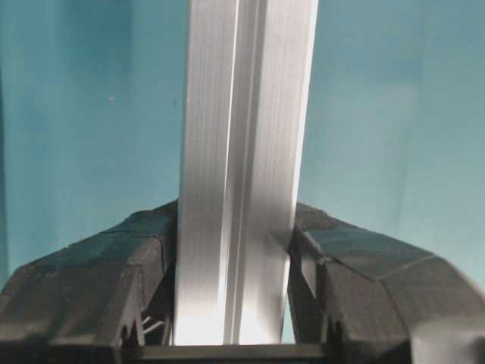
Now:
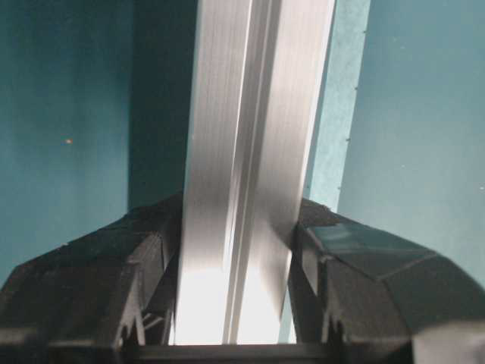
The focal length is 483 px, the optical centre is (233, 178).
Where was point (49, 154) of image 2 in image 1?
[115, 129]
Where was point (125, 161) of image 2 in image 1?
[149, 132]
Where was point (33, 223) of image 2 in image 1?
[105, 163]
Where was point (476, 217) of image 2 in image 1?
[314, 155]
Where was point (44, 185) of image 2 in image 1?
[111, 144]
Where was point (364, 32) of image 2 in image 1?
[253, 72]
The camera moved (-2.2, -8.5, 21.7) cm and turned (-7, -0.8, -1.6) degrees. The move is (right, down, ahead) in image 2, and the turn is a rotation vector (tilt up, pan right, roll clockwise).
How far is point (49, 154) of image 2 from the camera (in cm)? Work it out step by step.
Same point in image 1: (115, 129)
Lens distortion: small
Corrected for the turn = (115, 129) rotated by (7, 0.8, 1.6) degrees = (122, 65)
Parallax in y = 65 − 154 = -89 px
Pixels from centre = 65 − 178 = -113 px
Depth = (focal length × move down − pixels from centre × move ahead) ÷ parallax = (483 × (-8.5) − (-113) × 21.7) ÷ (-89) = (-4105.5 − (-2452.1)) ÷ (-89) = -1653.4 ÷ (-89) = 18.6 cm
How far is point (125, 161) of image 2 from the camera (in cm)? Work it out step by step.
Same point in image 1: (149, 132)
Lens distortion: small
Corrected for the turn = (149, 132) rotated by (7, 0.8, 1.6) degrees = (157, 69)
Parallax in y = 69 − 161 = -92 px
Pixels from centre = 69 − 178 = -109 px
Depth = (focal length × move down − pixels from centre × move ahead) ÷ parallax = (483 × (-8.5) − (-109) × 21.7) ÷ (-92) = (-4105.5 − (-2365.3)) ÷ (-92) = -1740.2 ÷ (-92) = 18.9 cm
